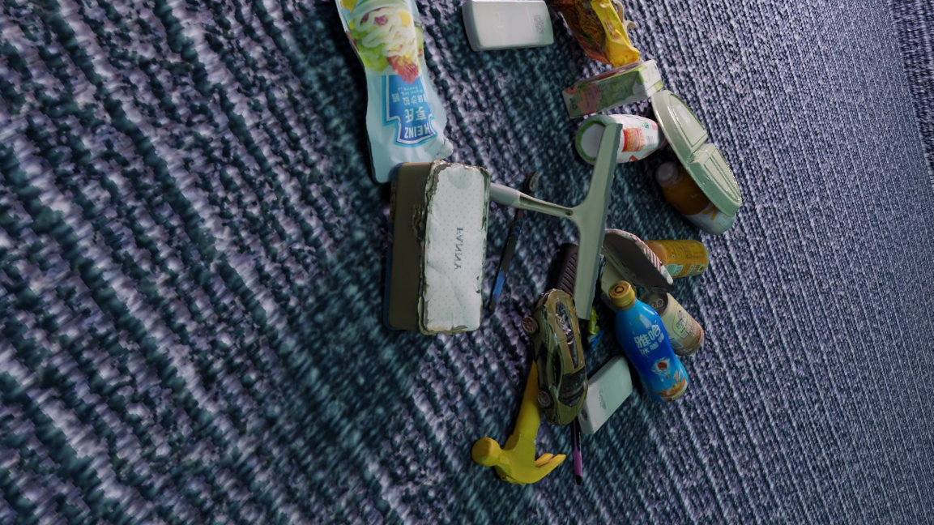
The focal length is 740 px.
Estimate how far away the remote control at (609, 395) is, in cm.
97.0
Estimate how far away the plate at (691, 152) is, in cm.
114.8
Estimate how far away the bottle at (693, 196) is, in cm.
118.3
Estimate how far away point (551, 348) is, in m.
0.828
